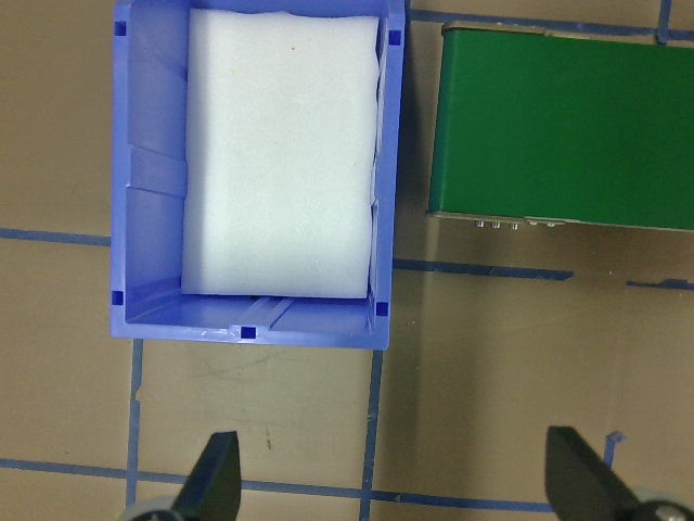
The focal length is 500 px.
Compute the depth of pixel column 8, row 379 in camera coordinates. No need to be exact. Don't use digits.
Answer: fifty-one centimetres
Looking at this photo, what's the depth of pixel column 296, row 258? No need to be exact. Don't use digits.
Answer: forty-six centimetres
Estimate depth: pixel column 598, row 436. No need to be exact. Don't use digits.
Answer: forty-nine centimetres
